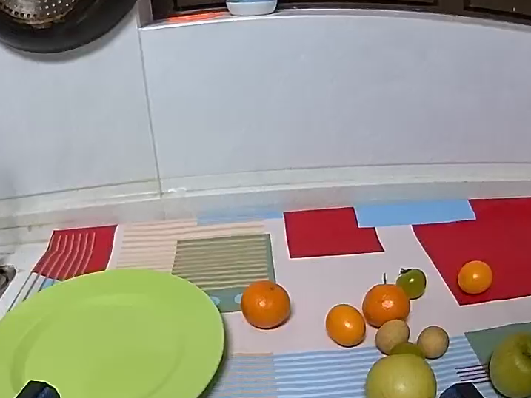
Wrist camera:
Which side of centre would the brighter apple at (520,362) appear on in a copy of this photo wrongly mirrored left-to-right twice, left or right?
right
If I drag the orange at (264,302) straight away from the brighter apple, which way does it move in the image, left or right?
left
